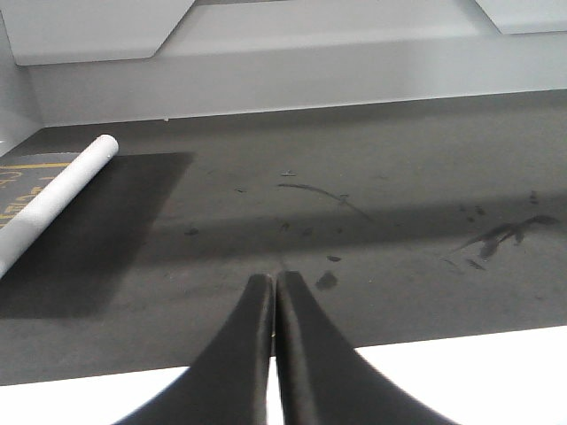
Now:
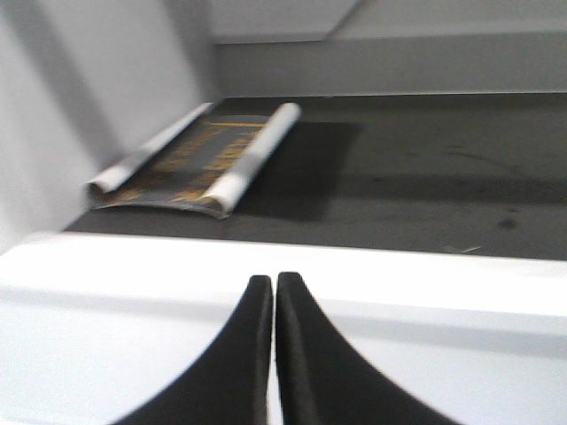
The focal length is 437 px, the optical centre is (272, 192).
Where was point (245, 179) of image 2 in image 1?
[3, 260]
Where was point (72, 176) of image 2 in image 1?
out of view
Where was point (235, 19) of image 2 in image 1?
[38, 36]
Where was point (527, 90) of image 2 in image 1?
[367, 101]
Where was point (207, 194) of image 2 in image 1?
out of view
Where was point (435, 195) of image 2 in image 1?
[253, 247]
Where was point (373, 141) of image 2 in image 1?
[201, 175]
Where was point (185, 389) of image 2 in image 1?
on the gripper
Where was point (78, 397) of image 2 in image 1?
out of view
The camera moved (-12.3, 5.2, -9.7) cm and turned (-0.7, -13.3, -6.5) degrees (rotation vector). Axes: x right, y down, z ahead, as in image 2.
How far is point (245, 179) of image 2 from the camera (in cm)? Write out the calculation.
In image 1: (3, 260)
Lens distortion: small
Without the rotation = (3, 260) rotated by (0.7, 13.3, 6.5) degrees = (123, 225)
Parallax in x = 123 − 245 = -122 px
Pixels from centre = 123 − 272 = -149 px
Depth = (focal length × move right − pixels from centre × move ahead) ÷ parallax = (437 × (-12.3) − (-149) × (-9.7)) ÷ (-122) = (-5375.1 − 1445.3) ÷ (-122) = -6820.4 ÷ (-122) = 55.9 cm
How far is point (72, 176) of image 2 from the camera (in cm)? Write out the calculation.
In image 1: out of view, so can't triangulate
Depth ≈ 53.4 cm
